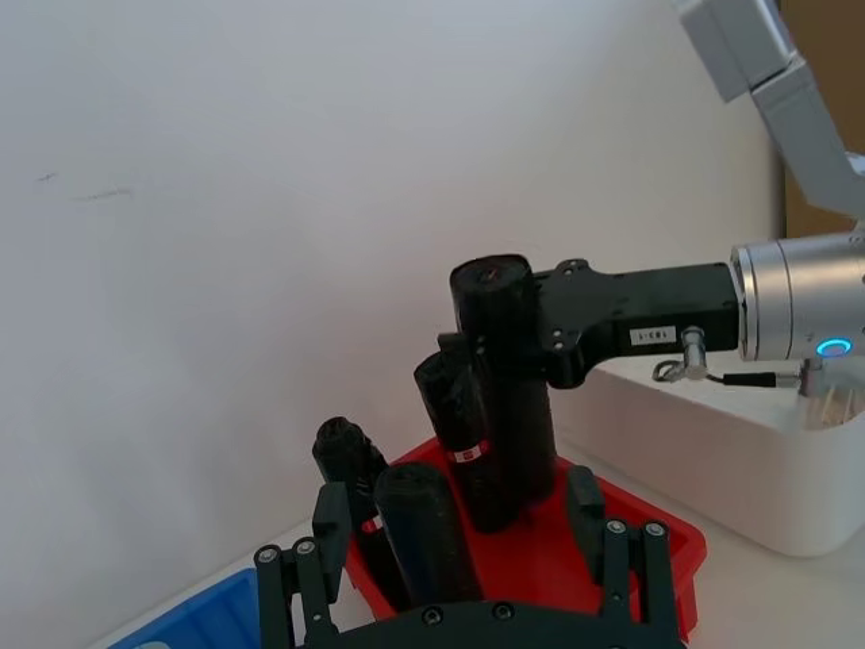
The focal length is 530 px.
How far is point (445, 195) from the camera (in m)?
0.554
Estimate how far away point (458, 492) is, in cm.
44.2
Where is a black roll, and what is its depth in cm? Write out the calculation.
Pixel: (422, 540)
Opposite edges: (391, 545), (460, 525)
Size in pixels = √((460 - 391)² + (545 - 525)²) = 72 px
True size ≈ 3.8 cm
Distance from the camera = focal length · true size / size in pixels = 530 · 3.8 / 72 = 28.0 cm
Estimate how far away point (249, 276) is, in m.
0.473
